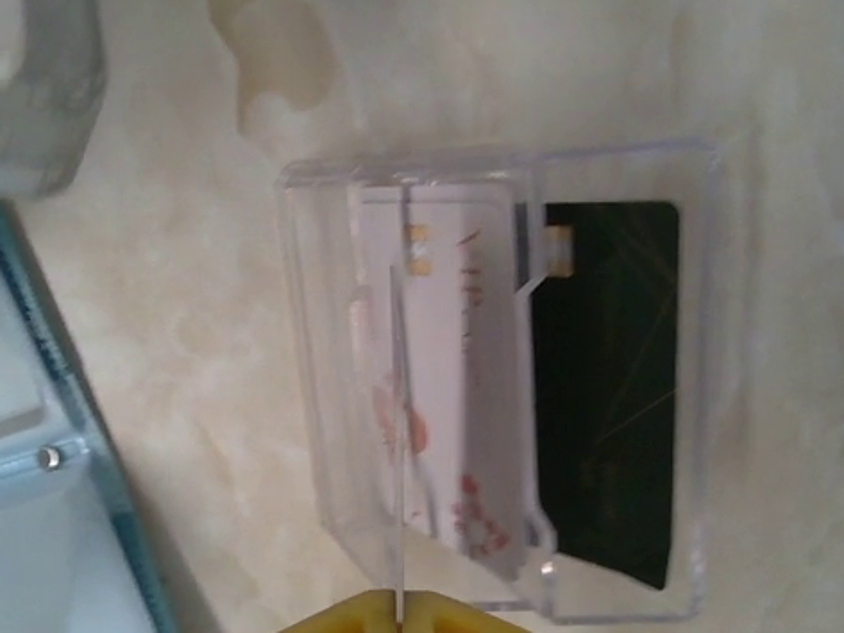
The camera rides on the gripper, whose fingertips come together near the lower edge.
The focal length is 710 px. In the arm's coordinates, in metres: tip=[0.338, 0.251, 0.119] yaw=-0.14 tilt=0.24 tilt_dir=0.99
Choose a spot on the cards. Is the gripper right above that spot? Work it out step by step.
Cards: at (469, 390)
Spot straight below the gripper: (358, 396)
Error right in the image ≈ 0.021 m
Error up in the image ≈ 0.014 m
Image right, in the arm's axes = (cos(yaw), sin(yaw)) = (cos(-0.14), sin(-0.14)) = (0.990, -0.140)
Image up, in the arm's axes = (-sin(yaw), cos(yaw)) = (0.140, 0.990)
Move = error right × image right + error up × image up = 0.021 × (0.990, -0.140) + 0.014 × (0.140, 0.990) = (0.023, 0.011) m
New position = tip + move = (0.338, 0.251) + (0.023, 0.011) = (0.361, 0.262) m
Length of the move = √(0.023² + 0.011²) = 0.025 m
Lined up (within 0.02 m)? 0.025 ≥ 0.02, so no
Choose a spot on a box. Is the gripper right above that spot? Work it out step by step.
Box: at (683, 167)
Spot straight below the gripper: (358, 396)
Error right in the image ≈ 0.089 m
Error up in the image ≈ 0.063 m
Image right, in the arm's axes = (cos(yaw), sin(yaw)) = (cos(-0.14), sin(-0.14)) = (0.990, -0.140)
Image up, in the arm's axes = (-sin(yaw), cos(yaw)) = (0.140, 0.990)
Move = error right × image right + error up × image up = 0.089 × (0.990, -0.140) + 0.063 × (0.140, 0.990) = (0.097, 0.050) m
New position = tip + move = (0.338, 0.251) + (0.097, 0.050) = (0.435, 0.301) m
Length of the move = √(0.097² + 0.050²) = 0.109 m
Lined up (within 0.02 m)? 0.109 ≥ 0.02, so no
